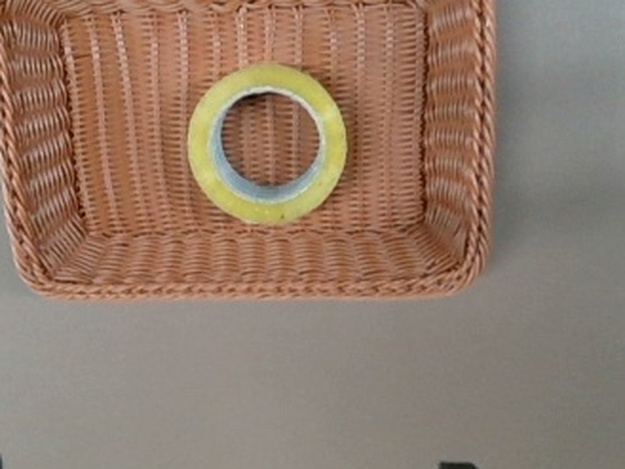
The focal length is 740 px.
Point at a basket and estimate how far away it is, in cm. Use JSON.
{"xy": [107, 37], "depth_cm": 55.5}
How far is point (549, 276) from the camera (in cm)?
58.8
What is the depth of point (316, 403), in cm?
62.2
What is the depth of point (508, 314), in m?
0.597
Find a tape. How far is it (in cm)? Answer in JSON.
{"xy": [244, 198], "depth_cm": 53.1}
